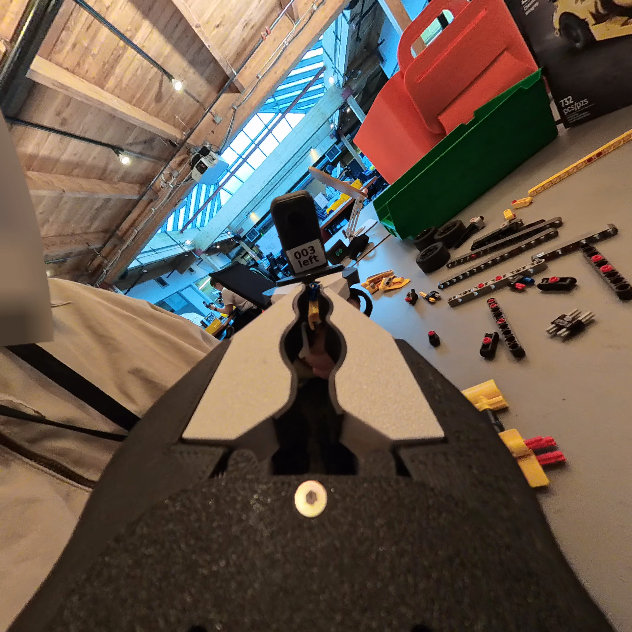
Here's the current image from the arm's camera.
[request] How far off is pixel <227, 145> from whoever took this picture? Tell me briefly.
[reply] 478.2 cm.
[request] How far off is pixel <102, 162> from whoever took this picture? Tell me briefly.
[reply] 376.1 cm.
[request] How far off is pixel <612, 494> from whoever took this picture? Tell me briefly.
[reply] 11.3 cm.
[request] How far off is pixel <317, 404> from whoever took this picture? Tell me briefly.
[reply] 29.2 cm.
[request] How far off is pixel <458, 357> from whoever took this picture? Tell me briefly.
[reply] 23.0 cm.
